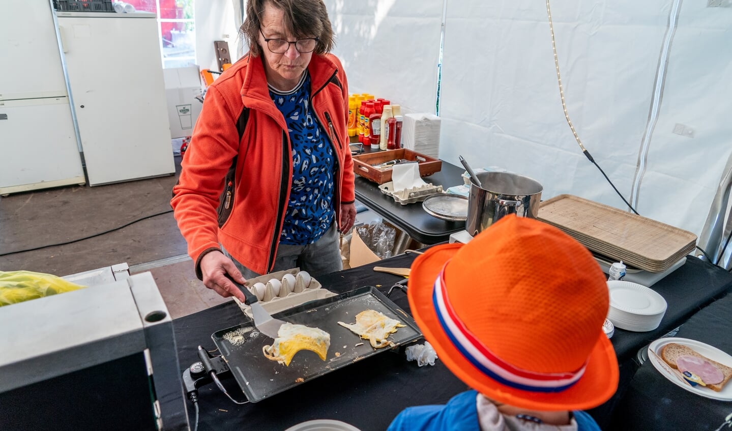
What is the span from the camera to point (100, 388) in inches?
21.3

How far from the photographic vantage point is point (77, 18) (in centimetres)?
407

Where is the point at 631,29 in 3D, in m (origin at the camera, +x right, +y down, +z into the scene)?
(1.17, -0.82, 1.90)

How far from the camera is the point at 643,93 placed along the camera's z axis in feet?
6.26

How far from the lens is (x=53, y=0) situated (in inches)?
158

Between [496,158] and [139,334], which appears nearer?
[139,334]

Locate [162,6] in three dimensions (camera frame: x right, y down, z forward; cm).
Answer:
(-286, -293, 607)

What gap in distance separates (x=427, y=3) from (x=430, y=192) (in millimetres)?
1378

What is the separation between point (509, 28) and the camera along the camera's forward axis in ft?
7.79

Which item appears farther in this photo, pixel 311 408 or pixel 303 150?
pixel 303 150

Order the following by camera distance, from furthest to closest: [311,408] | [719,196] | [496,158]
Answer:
[496,158] > [719,196] > [311,408]

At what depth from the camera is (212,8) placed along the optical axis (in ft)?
18.5

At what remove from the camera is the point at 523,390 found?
1.94 feet

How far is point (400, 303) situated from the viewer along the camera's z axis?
147 cm

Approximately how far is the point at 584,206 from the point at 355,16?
255 cm

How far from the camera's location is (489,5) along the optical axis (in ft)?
8.02

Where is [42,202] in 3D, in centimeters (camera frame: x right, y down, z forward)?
(-323, -13, 432)

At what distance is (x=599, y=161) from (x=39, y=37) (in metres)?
4.83

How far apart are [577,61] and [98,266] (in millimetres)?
3481

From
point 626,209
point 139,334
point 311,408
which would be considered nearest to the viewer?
point 139,334

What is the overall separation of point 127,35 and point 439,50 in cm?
331

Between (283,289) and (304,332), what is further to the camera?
(283,289)

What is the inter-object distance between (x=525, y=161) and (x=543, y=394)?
2.05 meters
